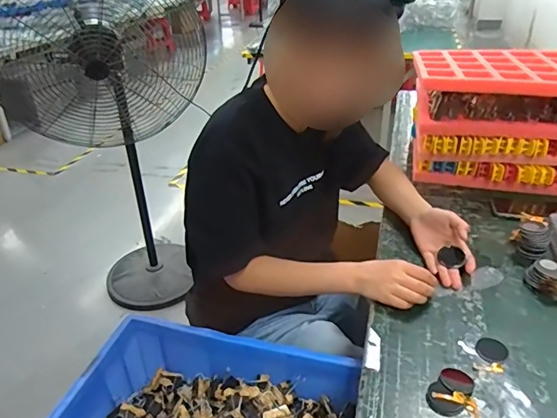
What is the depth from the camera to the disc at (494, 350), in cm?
62.9
